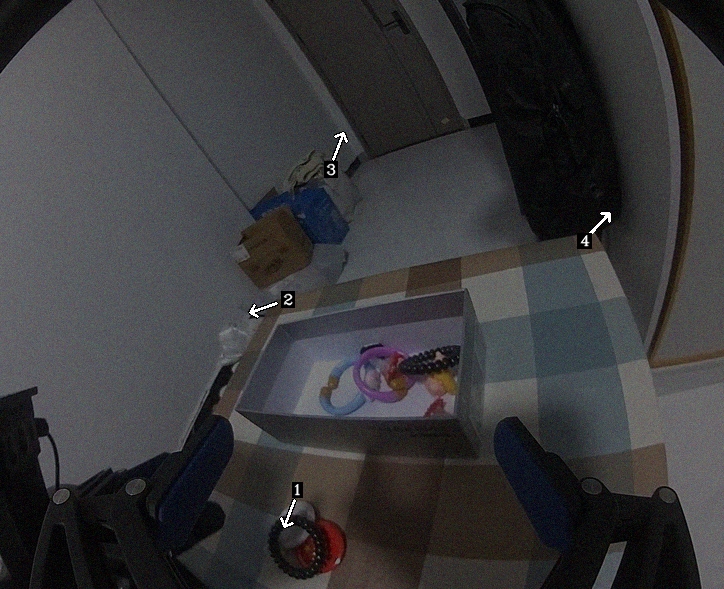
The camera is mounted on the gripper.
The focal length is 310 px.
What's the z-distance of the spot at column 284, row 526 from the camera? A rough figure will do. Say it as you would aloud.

seventeen centimetres

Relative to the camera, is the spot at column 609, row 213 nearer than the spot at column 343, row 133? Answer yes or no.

yes

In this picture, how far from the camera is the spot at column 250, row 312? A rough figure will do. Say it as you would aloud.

one hundred twenty-five centimetres

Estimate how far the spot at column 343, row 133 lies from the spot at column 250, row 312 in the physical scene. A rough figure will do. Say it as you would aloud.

one hundred eighty centimetres

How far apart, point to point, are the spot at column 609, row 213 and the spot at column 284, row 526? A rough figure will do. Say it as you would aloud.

fifty-four centimetres

